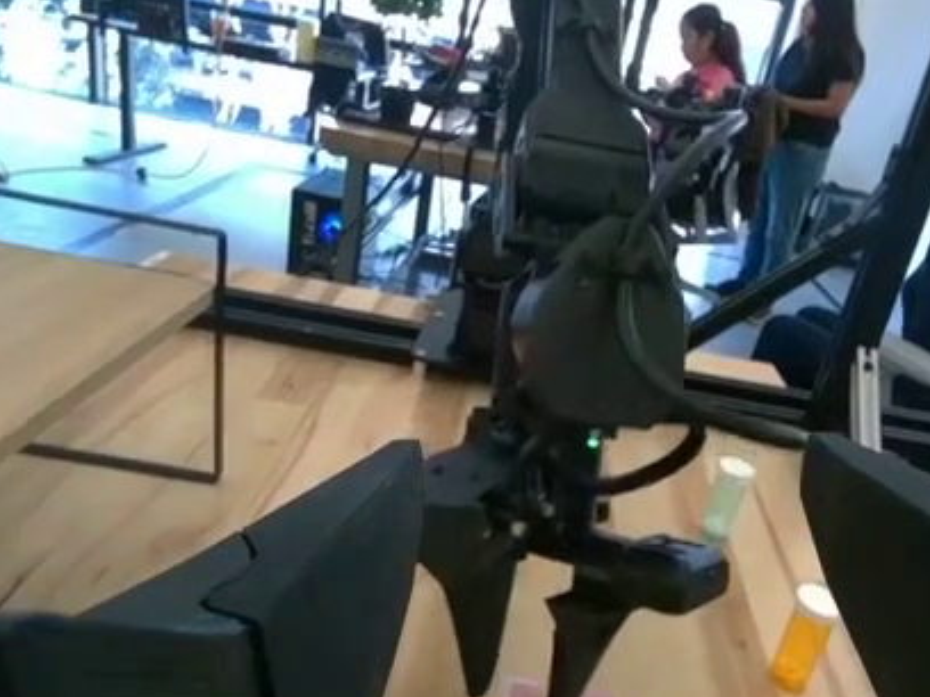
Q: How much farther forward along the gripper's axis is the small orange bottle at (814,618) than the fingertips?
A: 24.5 cm
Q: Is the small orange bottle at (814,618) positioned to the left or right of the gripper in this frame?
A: Right
